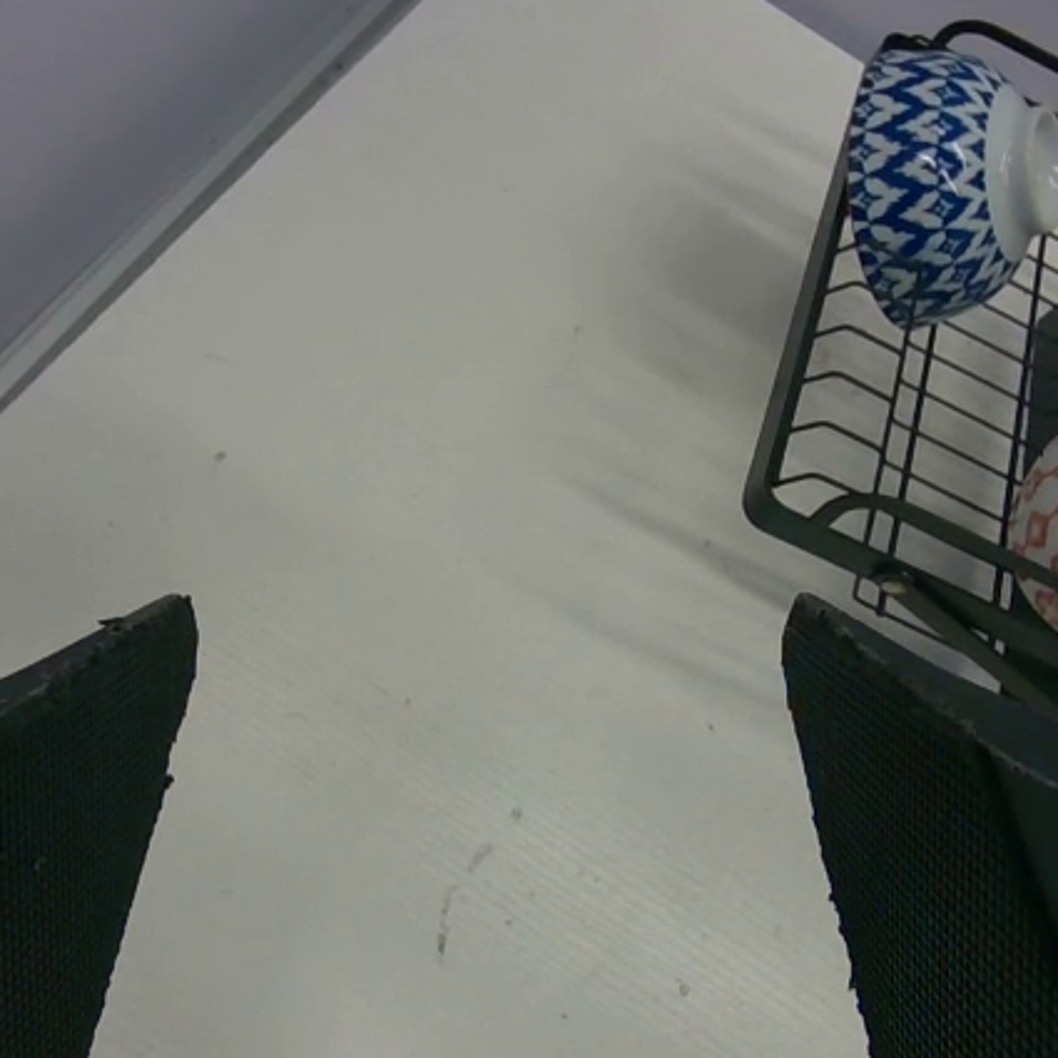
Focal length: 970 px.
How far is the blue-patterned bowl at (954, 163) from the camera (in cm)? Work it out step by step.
Actual span ≈ 9.9 cm
Edges: (955, 53), (955, 314)
Span in the image = 314 - 53 = 261 px
Depth = focal length × actual span / span in the image = 970 × 9.9 / 261 = 36.8 cm
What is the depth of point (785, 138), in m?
0.577
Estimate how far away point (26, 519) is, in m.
0.388
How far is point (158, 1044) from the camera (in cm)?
32.9
